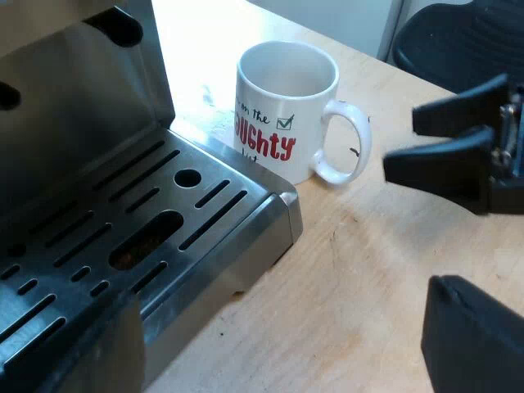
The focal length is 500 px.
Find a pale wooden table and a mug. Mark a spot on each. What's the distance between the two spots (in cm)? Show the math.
Pale wooden table: at (360, 270), depth: about 38.0 cm
Mug: at (282, 106), depth: about 36.4 cm
Offset across the image: about 13.6 cm
Depth offset = 38.0 - 36.4 = 1.6 cm
Total distance = sqrt(offset across the image^2 + depth offset^2) = sqrt(13.6^2 + 1.6^2) = 13.7 cm
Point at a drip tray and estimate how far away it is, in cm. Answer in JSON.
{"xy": [205, 205], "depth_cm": 33.1}
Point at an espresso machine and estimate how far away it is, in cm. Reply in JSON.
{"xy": [82, 106], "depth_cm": 31.3}
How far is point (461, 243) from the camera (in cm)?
40.8
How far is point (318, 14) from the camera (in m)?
1.35
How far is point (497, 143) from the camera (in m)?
0.31
